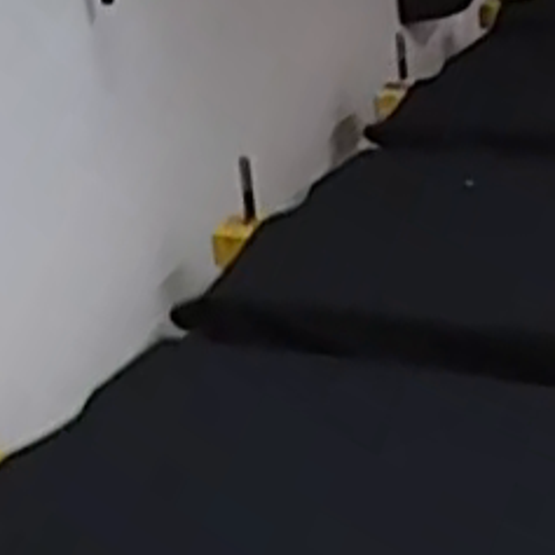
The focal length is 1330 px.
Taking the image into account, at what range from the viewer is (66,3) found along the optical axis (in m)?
1.24

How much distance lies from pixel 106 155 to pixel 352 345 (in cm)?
34.4

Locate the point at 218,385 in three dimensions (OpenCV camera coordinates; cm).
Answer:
(-4.8, 8.7, 108.9)

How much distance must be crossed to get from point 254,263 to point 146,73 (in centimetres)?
26.2

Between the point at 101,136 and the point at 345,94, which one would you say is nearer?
the point at 101,136

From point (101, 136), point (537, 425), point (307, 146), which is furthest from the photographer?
point (307, 146)

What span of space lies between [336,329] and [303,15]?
54.2 cm

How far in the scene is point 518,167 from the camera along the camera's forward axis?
56.58 inches

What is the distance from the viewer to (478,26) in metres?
2.11

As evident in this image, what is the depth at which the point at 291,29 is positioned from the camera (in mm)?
1567

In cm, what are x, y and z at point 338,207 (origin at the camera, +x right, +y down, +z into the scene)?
(6.8, -7.9, 148.6)

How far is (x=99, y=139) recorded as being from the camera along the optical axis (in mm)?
1332

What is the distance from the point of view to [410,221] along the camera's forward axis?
4.733 ft

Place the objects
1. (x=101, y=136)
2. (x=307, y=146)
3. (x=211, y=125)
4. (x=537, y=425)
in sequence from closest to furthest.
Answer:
1. (x=537, y=425)
2. (x=101, y=136)
3. (x=211, y=125)
4. (x=307, y=146)

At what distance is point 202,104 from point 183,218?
0.431 feet

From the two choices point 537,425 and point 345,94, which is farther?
point 345,94

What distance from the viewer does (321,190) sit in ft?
4.98

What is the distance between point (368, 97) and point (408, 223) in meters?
0.35

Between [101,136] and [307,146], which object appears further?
[307,146]

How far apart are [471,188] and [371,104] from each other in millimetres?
380

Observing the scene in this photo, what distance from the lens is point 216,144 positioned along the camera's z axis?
150.1cm

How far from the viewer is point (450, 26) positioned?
83.98 inches

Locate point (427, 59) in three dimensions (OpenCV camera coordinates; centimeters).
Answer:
(25.1, -36.4, 221.8)
